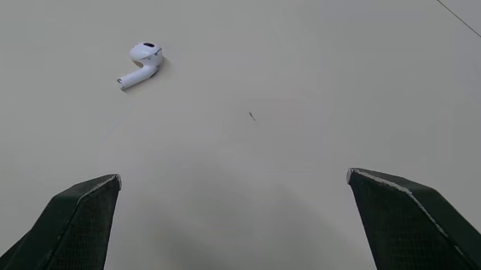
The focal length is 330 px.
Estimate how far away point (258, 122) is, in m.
0.184
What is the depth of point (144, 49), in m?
0.187
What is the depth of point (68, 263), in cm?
6.6
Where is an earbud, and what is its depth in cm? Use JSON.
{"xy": [146, 54], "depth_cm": 18.6}
